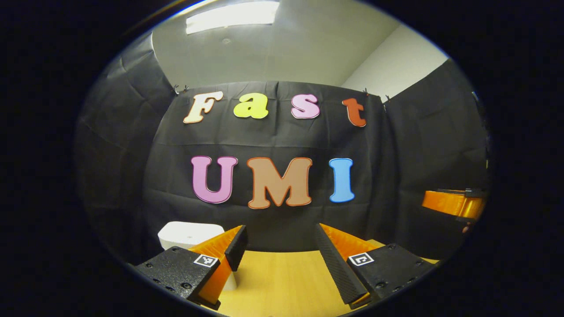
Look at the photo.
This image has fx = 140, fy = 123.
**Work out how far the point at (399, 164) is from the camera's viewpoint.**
0.591m.

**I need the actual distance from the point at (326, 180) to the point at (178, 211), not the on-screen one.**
0.898m.

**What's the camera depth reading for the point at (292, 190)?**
0.687m.

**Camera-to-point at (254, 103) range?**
0.832m.

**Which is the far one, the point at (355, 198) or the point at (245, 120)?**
The point at (245, 120).

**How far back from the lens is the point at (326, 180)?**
0.701m.

